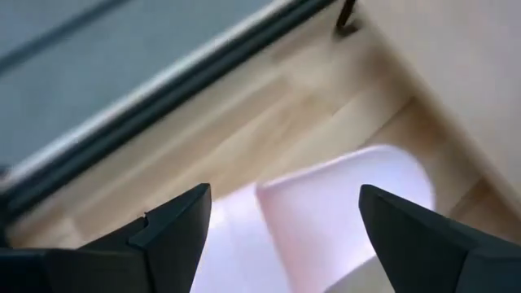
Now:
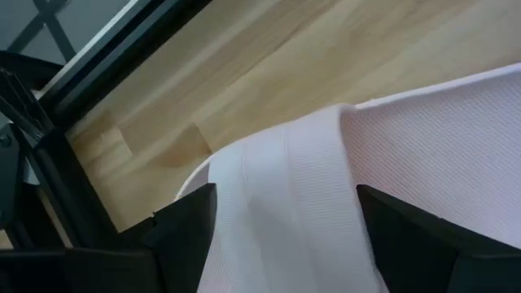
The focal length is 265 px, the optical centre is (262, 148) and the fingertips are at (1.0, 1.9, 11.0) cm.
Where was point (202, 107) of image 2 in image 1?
[153, 195]
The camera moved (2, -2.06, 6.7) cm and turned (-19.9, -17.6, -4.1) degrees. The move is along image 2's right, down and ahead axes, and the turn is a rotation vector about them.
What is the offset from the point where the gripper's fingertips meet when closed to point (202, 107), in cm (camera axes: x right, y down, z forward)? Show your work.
Same point in image 1: (153, 195)
Lens distortion: small
Without the rotation = (153, 195) rotated by (19.9, 17.6, 4.1) degrees = (241, 97)
Disparity in x = 241 - 202 = 39 px
Pixels from centre = 241 - 262 = -21 px
Depth = (focal length * move right - pixels from centre * move ahead) / disparity = (265 * 2 - (-21) * 6.7) / 39 = (530 - (-140.7)) / 39 = 670.7 / 39 = 17.2 cm
Right of the camera = (x - centre x) * depth / focal length = (202 - 262) * 17.2 / 265 = -3.9 cm
Down from the camera = (y - centre y) * depth / focal length = (107 - 148) * 17.2 / 265 = -2.7 cm
Offset = (right, down, depth) - fingertips = (-3.9, -2.7, 17.2) - (1.0, 1.9, 11.0) = (-4.9, -4.6, 6.2) cm
Between the fingers? no
